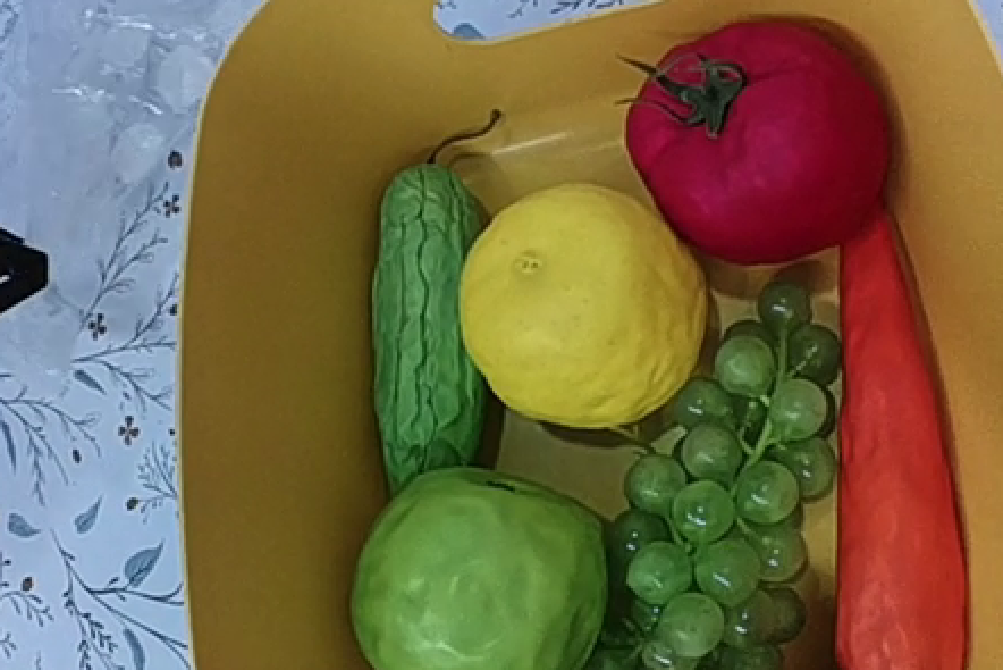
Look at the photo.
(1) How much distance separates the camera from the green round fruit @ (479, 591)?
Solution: Looks like 19.6 centimetres.
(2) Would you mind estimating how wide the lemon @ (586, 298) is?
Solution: Somewhere near 7.3 centimetres.
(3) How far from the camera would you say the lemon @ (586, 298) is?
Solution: Its depth is about 20.3 centimetres.
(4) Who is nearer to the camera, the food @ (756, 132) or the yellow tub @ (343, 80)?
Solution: Closer: the food
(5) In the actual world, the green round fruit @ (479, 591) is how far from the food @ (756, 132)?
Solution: It comes to 14.4 centimetres.
